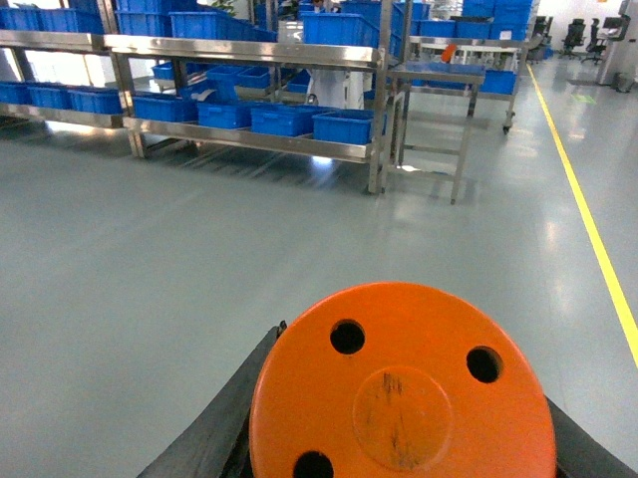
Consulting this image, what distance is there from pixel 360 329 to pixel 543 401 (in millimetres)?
33

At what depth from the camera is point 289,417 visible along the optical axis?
0.07 meters

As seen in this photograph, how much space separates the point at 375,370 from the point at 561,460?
34mm

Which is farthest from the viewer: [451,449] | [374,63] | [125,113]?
[125,113]

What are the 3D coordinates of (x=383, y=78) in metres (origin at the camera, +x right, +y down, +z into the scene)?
(0.324, -0.973, 2.285)

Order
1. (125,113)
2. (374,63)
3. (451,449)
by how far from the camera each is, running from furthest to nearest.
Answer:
(125,113), (374,63), (451,449)

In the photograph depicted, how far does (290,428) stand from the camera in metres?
0.07

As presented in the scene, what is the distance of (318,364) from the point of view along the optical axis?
67 millimetres

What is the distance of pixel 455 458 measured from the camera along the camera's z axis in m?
0.07

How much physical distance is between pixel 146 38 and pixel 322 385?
3.04 meters

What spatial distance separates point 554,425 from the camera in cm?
6.6

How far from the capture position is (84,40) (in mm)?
2692

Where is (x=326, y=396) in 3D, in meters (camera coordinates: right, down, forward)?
(0.000, 0.025, 0.067)

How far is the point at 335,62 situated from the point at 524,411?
7.936 feet

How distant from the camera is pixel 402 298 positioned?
6.8 cm

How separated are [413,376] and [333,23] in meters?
2.43

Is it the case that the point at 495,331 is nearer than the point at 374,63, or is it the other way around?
the point at 495,331

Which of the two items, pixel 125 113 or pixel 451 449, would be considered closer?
pixel 451 449

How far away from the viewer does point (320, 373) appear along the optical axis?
0.220 ft

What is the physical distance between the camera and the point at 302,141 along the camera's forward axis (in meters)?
2.54

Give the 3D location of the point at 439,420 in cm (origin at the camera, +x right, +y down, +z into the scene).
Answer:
(1.9, 2.9, 6.6)

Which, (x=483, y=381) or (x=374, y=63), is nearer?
(x=483, y=381)
